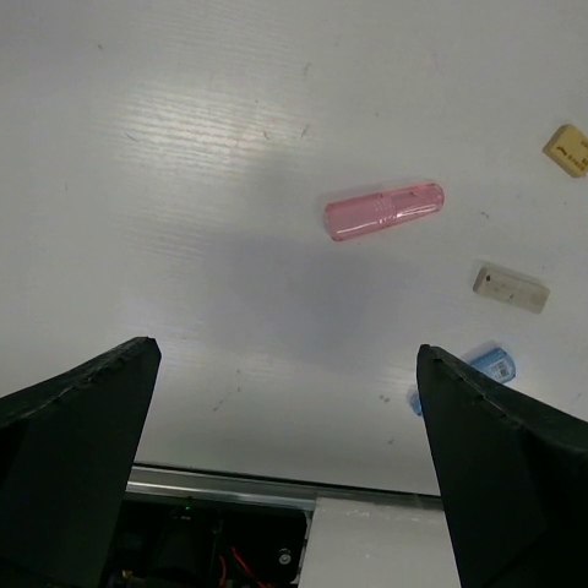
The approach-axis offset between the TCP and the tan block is 8.2 inches.
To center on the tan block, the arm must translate right.
